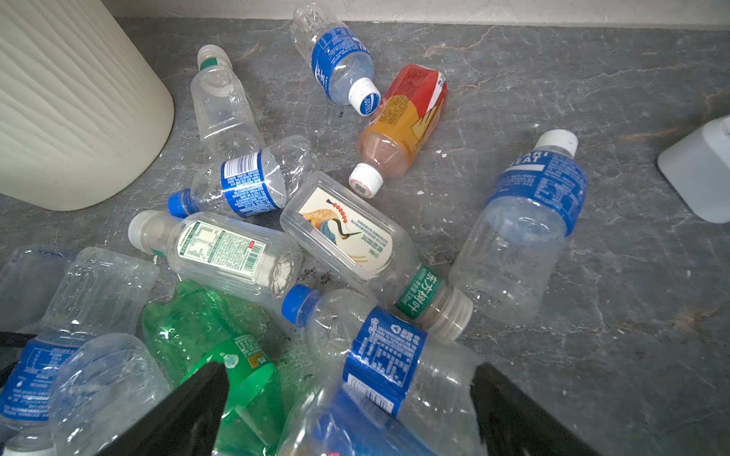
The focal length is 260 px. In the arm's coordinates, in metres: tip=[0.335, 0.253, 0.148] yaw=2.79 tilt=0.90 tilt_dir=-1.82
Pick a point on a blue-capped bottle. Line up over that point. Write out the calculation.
Blue-capped bottle: at (383, 355)
Going straight down, the gripper lands at: (362, 364)
Offset right in the picture ≈ 0.014 m
Offset up in the picture ≈ 0.005 m
Picture right, in the arm's axes = (cos(yaw), sin(yaw)) = (cos(2.79), sin(2.79)) = (-0.939, 0.344)
Picture up, in the arm's axes = (-sin(yaw), cos(yaw)) = (-0.344, -0.939)
Move = offset right * picture right + offset up * picture up = 0.014 * (-0.939, 0.344) + 0.005 * (-0.344, -0.939) = (-0.015, 0.000) m
Goal = tip + move = (0.335, 0.253) + (-0.015, 0.000) = (0.320, 0.253) m
Distance to move = sqrt((-0.015)^2 + 0.000^2) = 0.015 m
Lined up before the move (within 0.02 m)? 0.015 < 0.02, so yes
